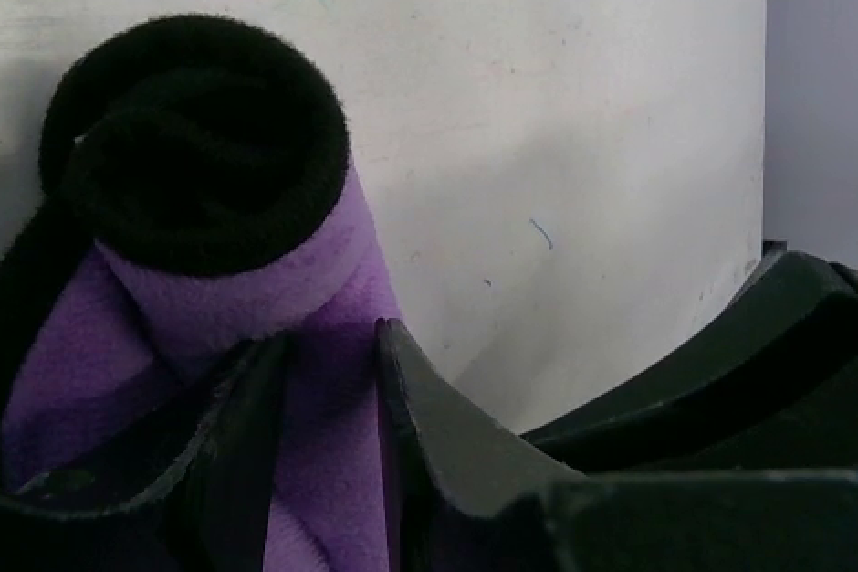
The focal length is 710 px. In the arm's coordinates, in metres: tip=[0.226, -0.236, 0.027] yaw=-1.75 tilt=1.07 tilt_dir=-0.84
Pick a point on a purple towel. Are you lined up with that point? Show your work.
Purple towel: pixel (251, 247)
Spot straight below the gripper: (328, 330)
Gap right in the picture ≈ -0.038 m
Gap up in the picture ≈ 0.023 m
Picture right, in the arm's axes = (cos(yaw), sin(yaw)) = (cos(-1.75), sin(-1.75)) = (-0.178, -0.984)
Picture up, in the arm's axes = (-sin(yaw), cos(yaw)) = (0.984, -0.178)
Move = gap right × picture right + gap up × picture up = -0.038 × (-0.178, -0.984) + 0.023 × (0.984, -0.178) = (0.029, 0.033) m
Goal = tip + move = (0.226, -0.236) + (0.029, 0.033) = (0.255, -0.203) m
Distance to move = √(0.029² + 0.033²) = 0.044 m
Lined up (within 0.02 m)? 0.044 ≥ 0.02, so no
